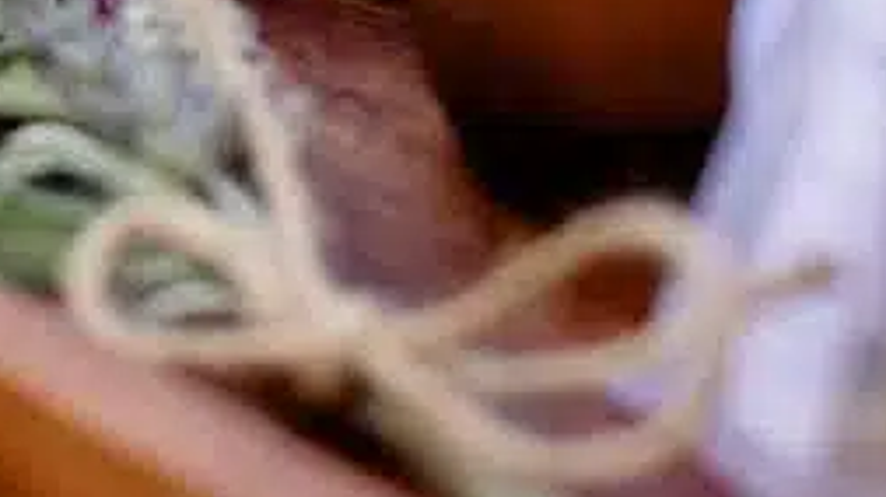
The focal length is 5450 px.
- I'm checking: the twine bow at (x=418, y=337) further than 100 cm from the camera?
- No.
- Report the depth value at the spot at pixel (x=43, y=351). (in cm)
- The distance from the camera to the spot at pixel (x=43, y=351) is 61.1 cm.
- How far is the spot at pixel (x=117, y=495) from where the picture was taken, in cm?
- Looking through the camera, the spot at pixel (x=117, y=495) is about 59.9 cm away.
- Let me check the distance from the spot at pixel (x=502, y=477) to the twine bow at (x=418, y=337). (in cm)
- The spot at pixel (x=502, y=477) and the twine bow at (x=418, y=337) are 1.8 cm apart.
